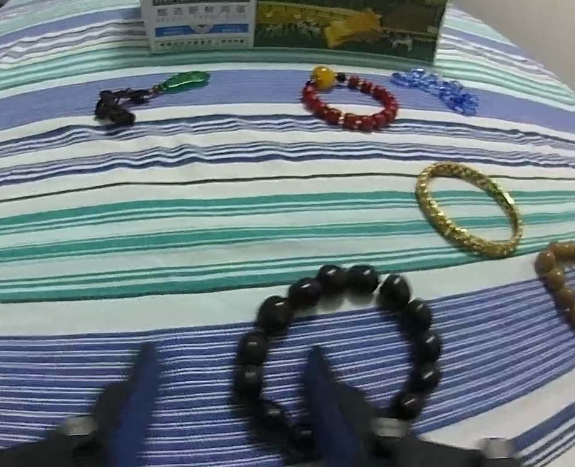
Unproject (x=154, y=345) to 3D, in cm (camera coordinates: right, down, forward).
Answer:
(-4.5, 3.8, 11.9)

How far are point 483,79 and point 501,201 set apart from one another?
0.21 m

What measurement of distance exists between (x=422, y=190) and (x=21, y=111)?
0.26 metres

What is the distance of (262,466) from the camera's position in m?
0.10

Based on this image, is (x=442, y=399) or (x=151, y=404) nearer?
(x=151, y=404)

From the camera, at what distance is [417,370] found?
0.408 feet

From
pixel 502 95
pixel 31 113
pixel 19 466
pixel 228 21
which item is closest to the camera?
pixel 19 466

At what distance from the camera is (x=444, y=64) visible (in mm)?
343

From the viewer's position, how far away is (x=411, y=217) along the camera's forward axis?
18.1cm

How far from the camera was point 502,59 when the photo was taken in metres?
0.42

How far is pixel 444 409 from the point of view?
0.387 feet

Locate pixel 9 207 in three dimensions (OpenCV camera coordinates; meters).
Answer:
(-0.134, -0.015, 0.149)

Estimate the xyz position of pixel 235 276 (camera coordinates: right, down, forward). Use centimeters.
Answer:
(-2.0, 1.6, 14.4)

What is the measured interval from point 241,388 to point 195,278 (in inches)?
1.93

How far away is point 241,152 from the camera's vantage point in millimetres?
196

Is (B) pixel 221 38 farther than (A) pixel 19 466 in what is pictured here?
Yes

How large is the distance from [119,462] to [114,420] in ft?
0.04

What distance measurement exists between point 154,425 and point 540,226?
0.23 metres

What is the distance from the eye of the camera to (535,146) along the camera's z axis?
269 millimetres

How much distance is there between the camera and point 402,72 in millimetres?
293

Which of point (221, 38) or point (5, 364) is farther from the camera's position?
point (221, 38)

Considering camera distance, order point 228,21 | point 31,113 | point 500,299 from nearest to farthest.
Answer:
point 500,299
point 31,113
point 228,21
